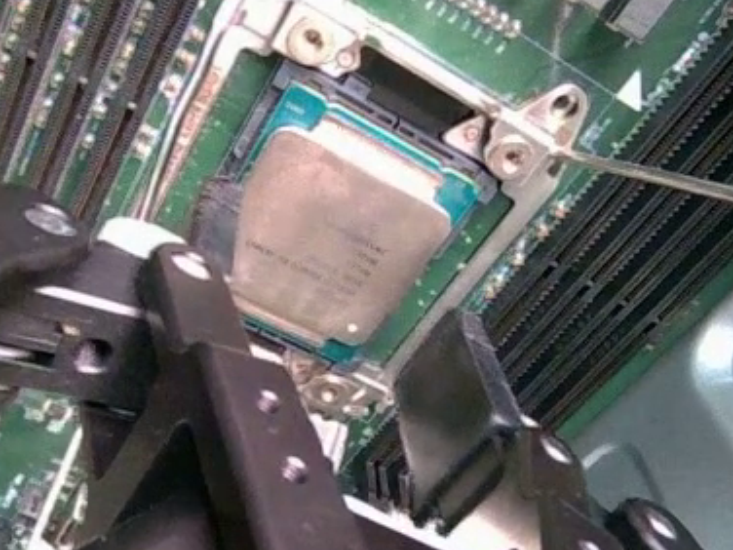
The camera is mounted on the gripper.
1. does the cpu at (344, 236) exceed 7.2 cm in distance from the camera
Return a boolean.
true
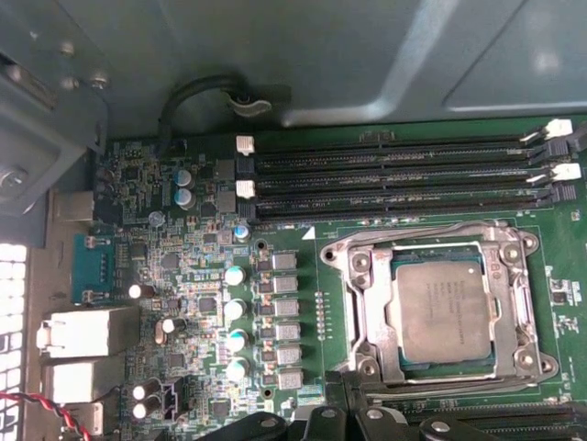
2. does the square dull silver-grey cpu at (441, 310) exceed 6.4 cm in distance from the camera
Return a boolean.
true
